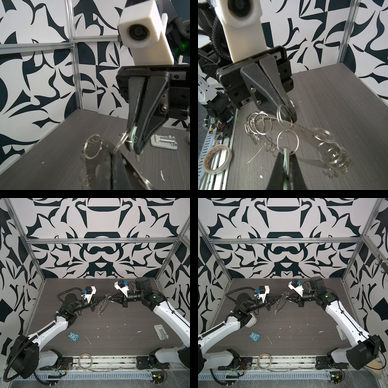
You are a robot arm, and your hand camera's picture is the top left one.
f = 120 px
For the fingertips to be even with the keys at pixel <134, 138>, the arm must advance 2 centimetres.
